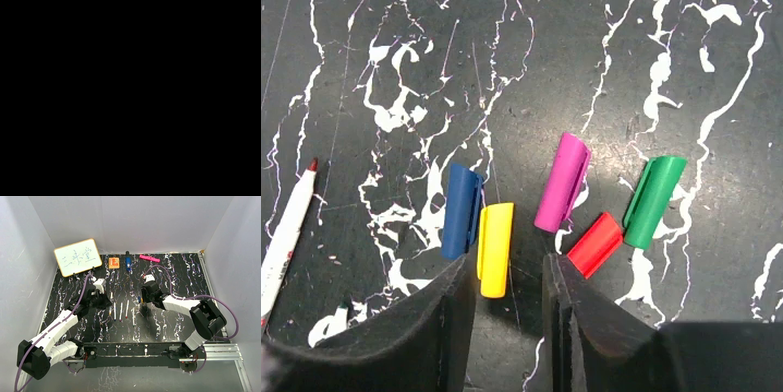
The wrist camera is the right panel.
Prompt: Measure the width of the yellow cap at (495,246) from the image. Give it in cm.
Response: It measures about 1.4 cm.

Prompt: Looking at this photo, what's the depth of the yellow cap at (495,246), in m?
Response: That's 0.187 m.

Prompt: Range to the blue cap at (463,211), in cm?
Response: Roughly 18.8 cm.

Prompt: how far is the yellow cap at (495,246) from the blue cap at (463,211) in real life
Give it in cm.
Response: The distance is about 2.1 cm.

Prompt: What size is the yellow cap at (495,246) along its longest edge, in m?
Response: I'd put the yellow cap at (495,246) at 0.041 m.

